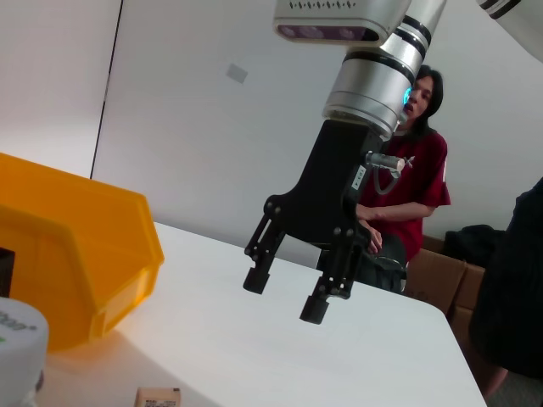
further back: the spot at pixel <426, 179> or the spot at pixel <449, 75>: the spot at pixel <449, 75>
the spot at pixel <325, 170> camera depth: 1.2 ft
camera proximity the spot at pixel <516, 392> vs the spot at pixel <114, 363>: the spot at pixel <114, 363>
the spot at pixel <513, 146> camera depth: 9.0 ft
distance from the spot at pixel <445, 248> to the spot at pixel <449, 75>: 3.1 ft
